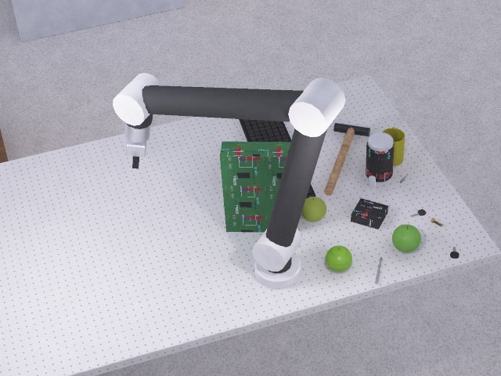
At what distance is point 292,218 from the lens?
2.61m

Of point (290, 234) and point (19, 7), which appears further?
point (19, 7)

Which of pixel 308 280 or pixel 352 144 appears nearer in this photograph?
pixel 308 280

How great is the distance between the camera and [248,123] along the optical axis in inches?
129.15

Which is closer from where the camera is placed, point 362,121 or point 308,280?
point 308,280

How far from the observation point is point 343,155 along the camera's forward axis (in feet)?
10.27

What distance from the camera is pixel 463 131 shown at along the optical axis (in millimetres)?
4308

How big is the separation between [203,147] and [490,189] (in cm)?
134.9

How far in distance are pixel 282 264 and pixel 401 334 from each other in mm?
964

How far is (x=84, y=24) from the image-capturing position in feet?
16.46

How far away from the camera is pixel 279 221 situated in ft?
8.60

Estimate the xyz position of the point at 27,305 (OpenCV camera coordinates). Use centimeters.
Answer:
(-59.1, 31.3, 276.3)

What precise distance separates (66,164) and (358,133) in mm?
905

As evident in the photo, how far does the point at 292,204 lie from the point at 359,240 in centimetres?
39.4

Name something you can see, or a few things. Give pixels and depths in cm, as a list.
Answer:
- jar [380,157]: 299.5 cm
- hammer [344,151]: 314.2 cm

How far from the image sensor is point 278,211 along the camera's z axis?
260.4 centimetres

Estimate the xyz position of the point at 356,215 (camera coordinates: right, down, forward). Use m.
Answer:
(0.298, 0.076, 2.924)

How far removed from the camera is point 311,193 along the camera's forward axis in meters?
3.02
